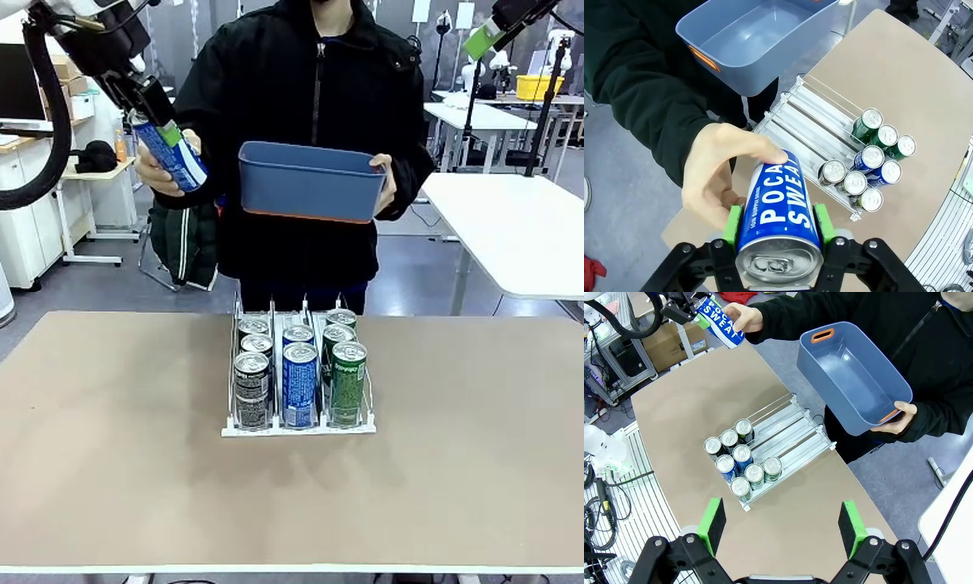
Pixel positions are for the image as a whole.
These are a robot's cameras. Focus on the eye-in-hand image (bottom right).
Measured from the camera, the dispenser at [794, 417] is 31.2 in away.
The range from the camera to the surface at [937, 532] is 25.8 in.
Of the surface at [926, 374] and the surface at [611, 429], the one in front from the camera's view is the surface at [926, 374].
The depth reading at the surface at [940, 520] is 26.5 in.
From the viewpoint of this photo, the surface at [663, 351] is 67.3 in away.
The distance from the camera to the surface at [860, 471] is 67.6 in.
